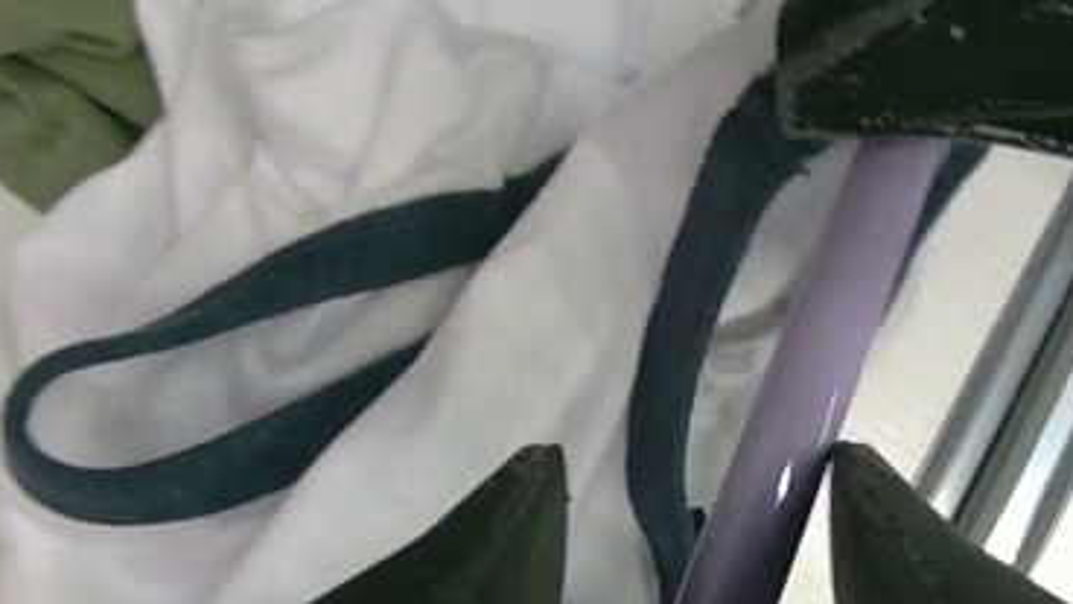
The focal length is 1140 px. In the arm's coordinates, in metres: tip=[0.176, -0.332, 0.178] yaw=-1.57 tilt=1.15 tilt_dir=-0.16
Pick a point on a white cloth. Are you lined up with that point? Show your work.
White cloth: pixel (383, 48)
Spot straight below the gripper: (499, 551)
Error right in the image ≈ -0.041 m
Error up in the image ≈ 0.100 m
Image right, in the arm's axes = (cos(yaw), sin(yaw)) = (cos(-1.57), sin(-1.57)) = (0.001, -1.000)
Image up, in the arm's axes = (-sin(yaw), cos(yaw)) = (1.000, 0.001)
Move = error right × image right + error up × image up = -0.041 × (0.001, -1.000) + 0.100 × (1.000, 0.001) = (0.100, 0.041) m
Goal = tip + move = (0.176, -0.332) + (0.100, 0.041) = (0.276, -0.291) m
Distance to move = √(0.100² + 0.041²) = 0.108 m
Lined up (within 0.02 m)? 0.108 ≥ 0.02, so no
